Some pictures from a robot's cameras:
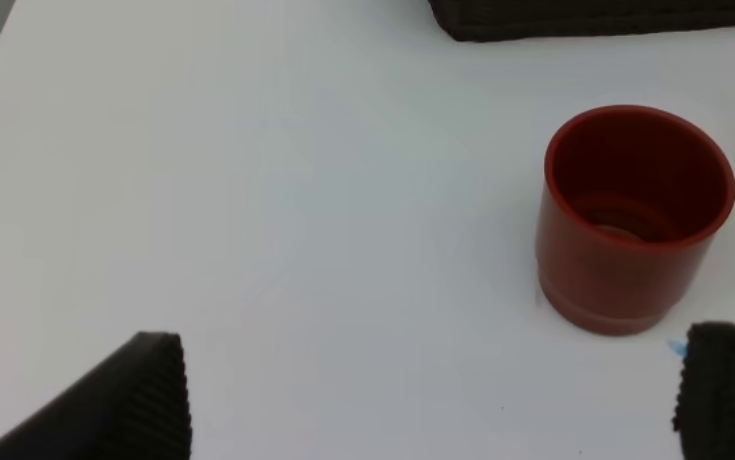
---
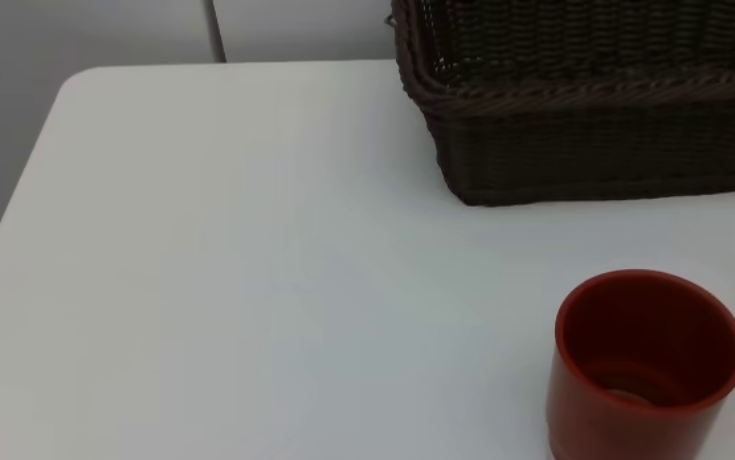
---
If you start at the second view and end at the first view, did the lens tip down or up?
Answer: Down.
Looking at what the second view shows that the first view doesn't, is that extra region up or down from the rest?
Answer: Up.
